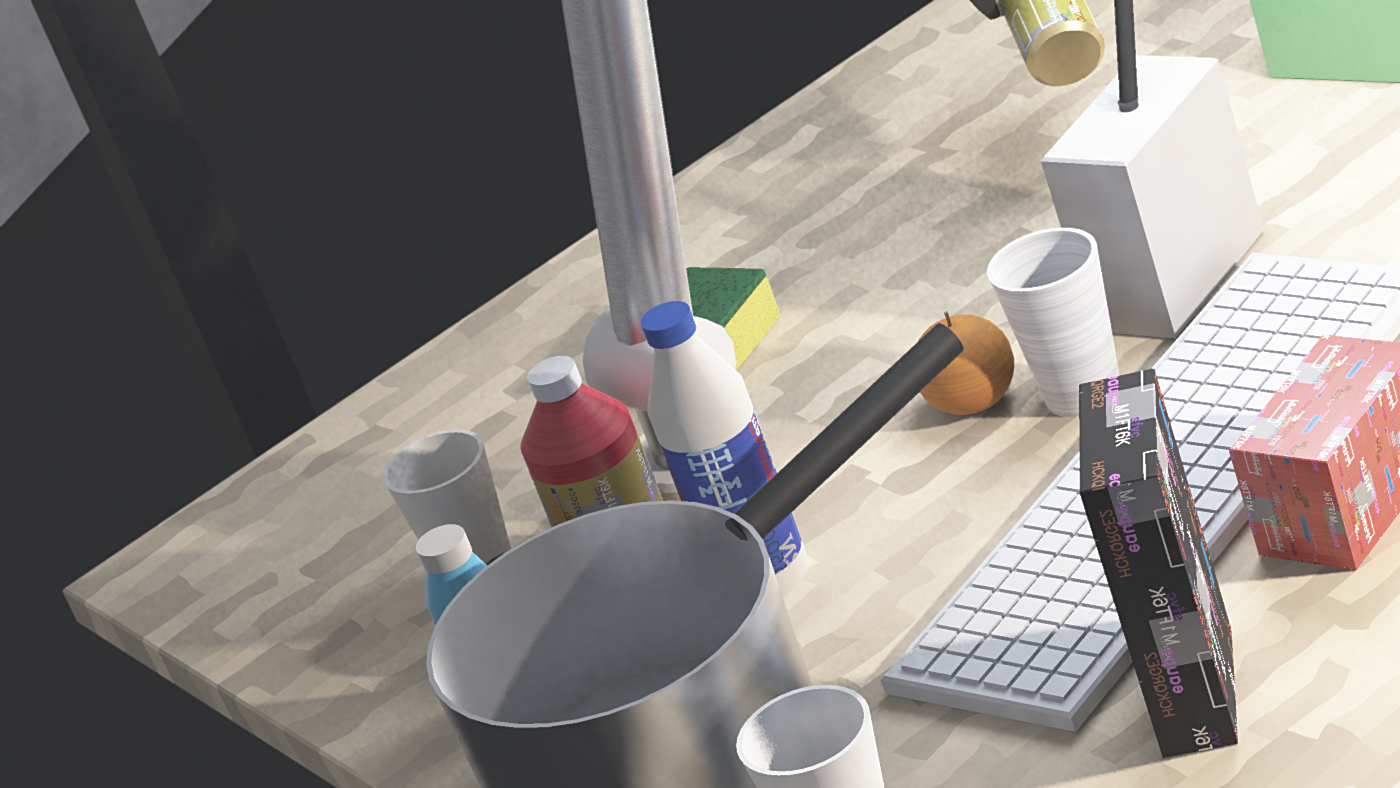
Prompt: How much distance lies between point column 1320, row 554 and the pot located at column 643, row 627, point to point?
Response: Approximately 40 centimeters.

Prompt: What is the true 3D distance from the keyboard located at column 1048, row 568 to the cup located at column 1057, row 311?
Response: It comes to 18 centimeters.

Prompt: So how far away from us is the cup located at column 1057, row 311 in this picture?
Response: Somewhere near 226 centimeters.

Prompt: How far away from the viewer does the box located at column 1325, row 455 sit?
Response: I'd say 206 centimeters.

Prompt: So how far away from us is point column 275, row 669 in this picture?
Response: Estimated at 235 centimeters.

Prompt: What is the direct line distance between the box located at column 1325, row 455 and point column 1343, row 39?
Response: roughly 55 centimeters

